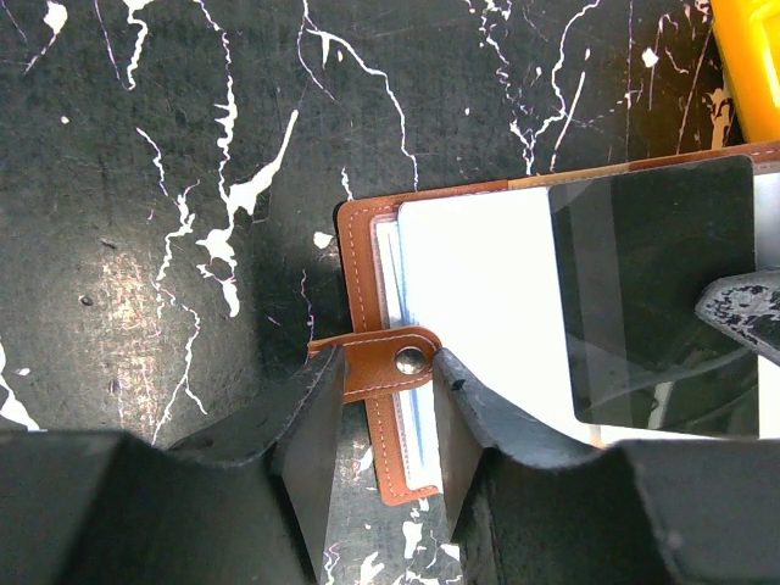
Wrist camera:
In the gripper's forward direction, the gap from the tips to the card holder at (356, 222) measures 3.0 cm.
